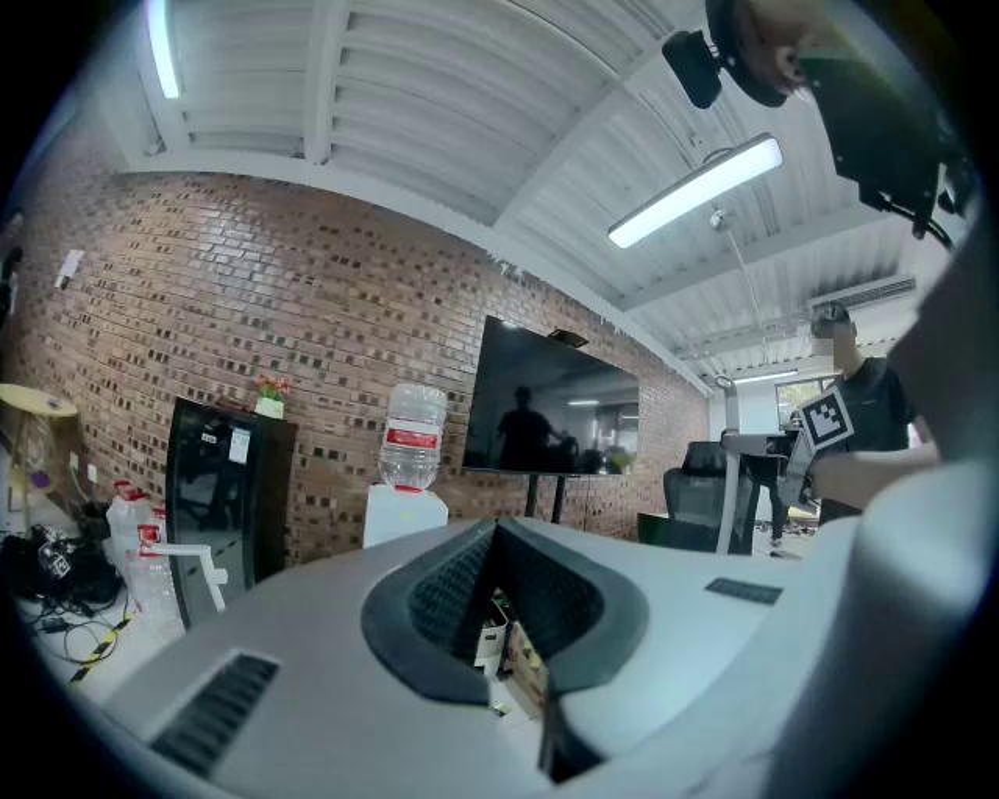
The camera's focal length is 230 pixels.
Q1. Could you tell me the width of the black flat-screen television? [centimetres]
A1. 72.9

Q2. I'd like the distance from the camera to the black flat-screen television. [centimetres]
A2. 118.9

